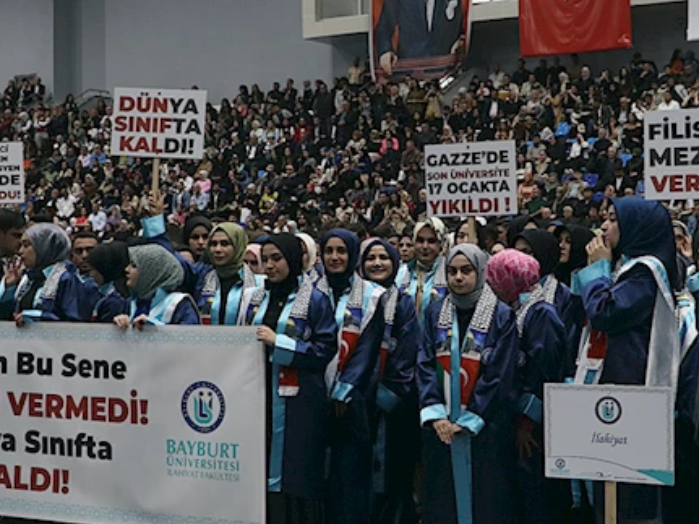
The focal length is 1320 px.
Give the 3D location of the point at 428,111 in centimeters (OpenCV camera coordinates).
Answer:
(152, -288, 2507)

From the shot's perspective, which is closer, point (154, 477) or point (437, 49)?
point (154, 477)

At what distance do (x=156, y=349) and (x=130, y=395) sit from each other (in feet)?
1.04

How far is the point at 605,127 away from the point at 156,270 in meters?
15.1

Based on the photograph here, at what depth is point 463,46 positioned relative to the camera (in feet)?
84.6

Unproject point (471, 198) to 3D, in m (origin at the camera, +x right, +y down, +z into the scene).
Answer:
(0.85, -0.44, 9.16)

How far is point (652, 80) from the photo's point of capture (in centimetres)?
2336

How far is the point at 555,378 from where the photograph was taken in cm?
660

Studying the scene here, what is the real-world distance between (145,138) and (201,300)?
96.2 inches

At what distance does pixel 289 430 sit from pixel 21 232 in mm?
2705

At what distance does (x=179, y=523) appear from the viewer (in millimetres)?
7051

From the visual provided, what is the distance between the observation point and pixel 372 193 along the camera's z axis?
73.3 ft

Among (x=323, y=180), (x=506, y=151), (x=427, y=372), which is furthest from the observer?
(x=323, y=180)

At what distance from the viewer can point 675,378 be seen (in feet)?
19.8

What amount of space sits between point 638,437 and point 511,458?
1.22 metres

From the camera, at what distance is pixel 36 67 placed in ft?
116

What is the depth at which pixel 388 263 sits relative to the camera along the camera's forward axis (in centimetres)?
746

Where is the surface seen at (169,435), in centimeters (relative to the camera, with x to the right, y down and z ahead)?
(-96, 93, 712)

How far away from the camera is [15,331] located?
25.2ft

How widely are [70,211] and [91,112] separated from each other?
629cm

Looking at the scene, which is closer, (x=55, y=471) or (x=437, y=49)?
(x=55, y=471)

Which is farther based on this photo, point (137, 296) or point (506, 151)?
point (506, 151)

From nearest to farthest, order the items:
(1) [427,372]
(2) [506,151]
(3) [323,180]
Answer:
1. (1) [427,372]
2. (2) [506,151]
3. (3) [323,180]
